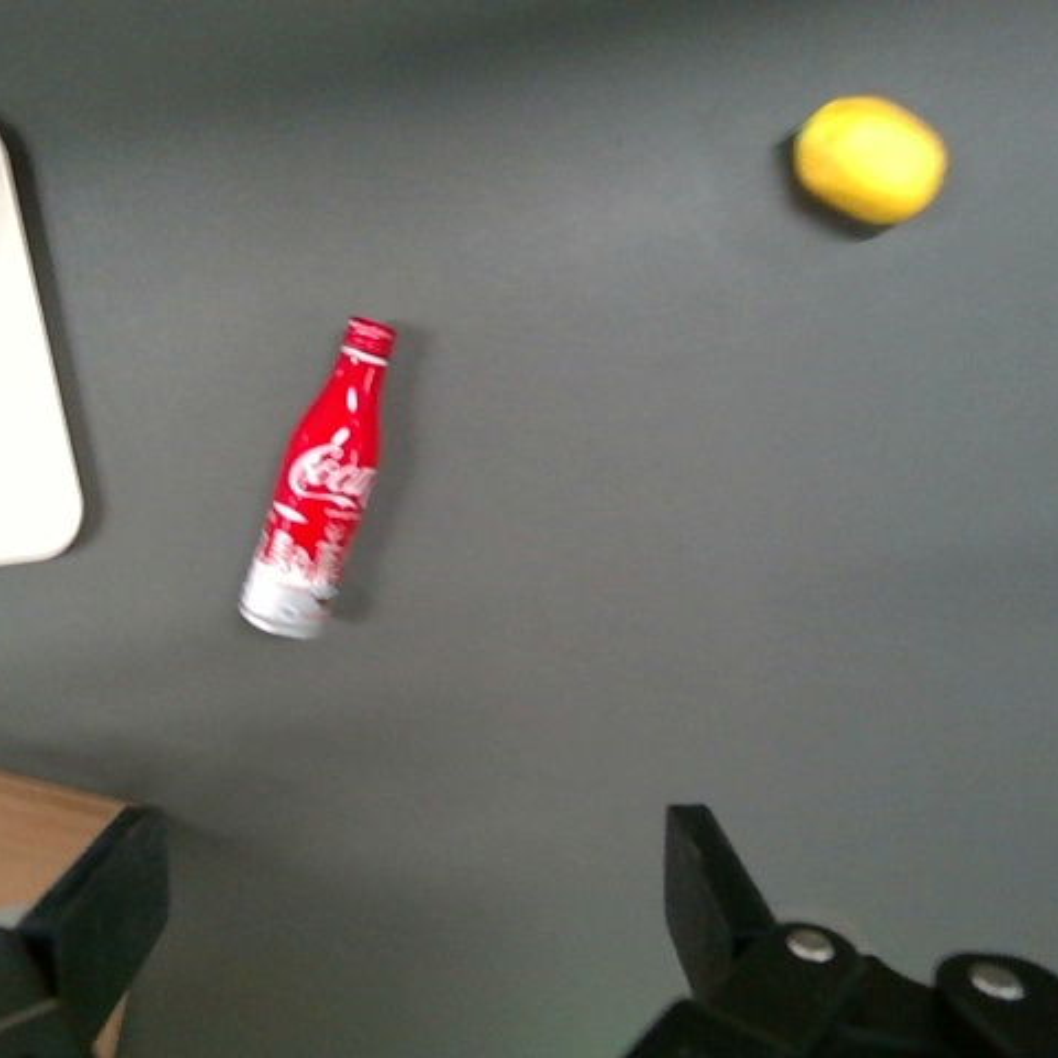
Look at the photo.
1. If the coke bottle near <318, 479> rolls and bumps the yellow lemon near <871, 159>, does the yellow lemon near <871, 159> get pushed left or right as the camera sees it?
right
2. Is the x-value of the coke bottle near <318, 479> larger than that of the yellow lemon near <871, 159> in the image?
no
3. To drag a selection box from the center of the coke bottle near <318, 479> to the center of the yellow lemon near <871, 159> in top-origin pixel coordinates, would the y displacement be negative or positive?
negative
